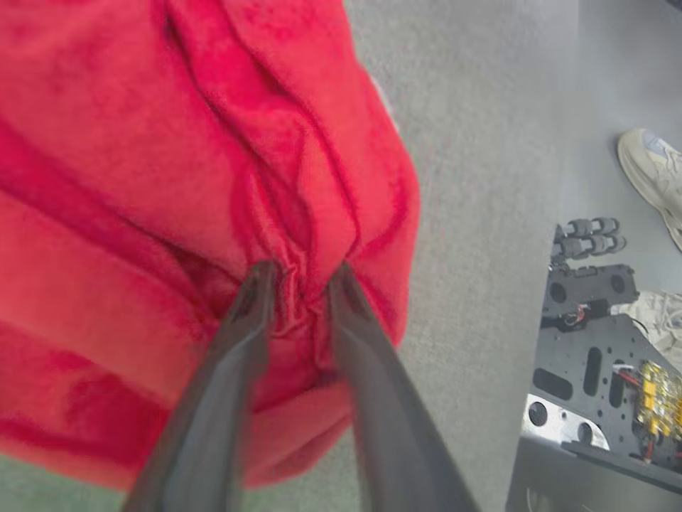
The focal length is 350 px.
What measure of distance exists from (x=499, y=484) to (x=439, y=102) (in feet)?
0.568

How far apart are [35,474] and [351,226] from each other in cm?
11.2

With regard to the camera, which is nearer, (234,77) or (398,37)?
(234,77)

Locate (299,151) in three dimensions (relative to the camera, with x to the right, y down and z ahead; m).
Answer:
(-0.013, -0.034, 0.109)

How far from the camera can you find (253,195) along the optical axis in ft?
0.355

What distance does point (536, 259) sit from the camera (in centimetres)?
18.4

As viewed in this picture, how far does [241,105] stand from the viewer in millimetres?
105

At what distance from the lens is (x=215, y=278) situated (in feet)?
0.353

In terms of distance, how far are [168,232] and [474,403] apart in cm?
13.8

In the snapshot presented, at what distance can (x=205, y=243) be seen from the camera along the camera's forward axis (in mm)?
103

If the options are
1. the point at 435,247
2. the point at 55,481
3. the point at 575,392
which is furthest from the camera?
the point at 575,392

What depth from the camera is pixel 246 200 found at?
0.109 m

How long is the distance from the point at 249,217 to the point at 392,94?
93 mm

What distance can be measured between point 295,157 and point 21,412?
10.4cm

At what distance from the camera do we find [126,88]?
0.093 meters

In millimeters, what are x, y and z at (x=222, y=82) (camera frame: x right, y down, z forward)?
(-37, -55, 105)

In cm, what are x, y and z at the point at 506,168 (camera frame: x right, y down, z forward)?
(8.5, -4.5, 18.2)

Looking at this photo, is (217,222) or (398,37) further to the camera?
(398,37)

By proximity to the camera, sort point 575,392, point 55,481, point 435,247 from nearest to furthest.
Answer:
1. point 55,481
2. point 435,247
3. point 575,392

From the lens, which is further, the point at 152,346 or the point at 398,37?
the point at 398,37

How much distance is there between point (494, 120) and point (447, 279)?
0.305ft

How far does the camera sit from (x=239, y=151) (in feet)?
0.362

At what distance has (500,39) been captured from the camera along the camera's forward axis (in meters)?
0.196
